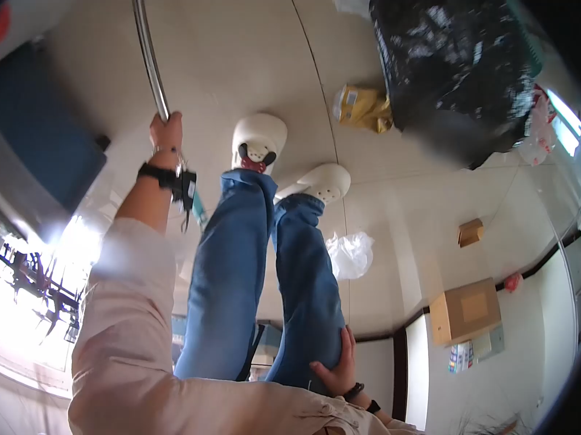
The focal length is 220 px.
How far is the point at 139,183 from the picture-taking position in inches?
10.10

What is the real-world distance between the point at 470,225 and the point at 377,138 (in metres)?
0.636

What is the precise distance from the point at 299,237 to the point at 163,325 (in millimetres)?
373

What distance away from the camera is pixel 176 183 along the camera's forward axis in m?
0.314

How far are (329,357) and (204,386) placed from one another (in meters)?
0.269

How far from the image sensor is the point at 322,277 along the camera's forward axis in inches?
17.51

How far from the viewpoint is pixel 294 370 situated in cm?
35.5

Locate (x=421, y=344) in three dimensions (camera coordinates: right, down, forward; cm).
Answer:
(115.9, 105.1, 142.9)

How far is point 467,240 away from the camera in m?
0.726

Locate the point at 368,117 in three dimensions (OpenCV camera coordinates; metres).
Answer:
(0.174, -0.217, 0.429)

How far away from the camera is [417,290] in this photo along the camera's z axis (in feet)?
5.705

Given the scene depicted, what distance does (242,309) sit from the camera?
0.319 metres

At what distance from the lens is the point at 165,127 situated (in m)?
0.306

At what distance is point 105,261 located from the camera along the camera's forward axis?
0.162 meters

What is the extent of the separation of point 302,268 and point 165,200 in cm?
30.4

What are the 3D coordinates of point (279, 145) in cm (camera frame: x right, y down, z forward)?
(-2.3, -16.1, 48.1)
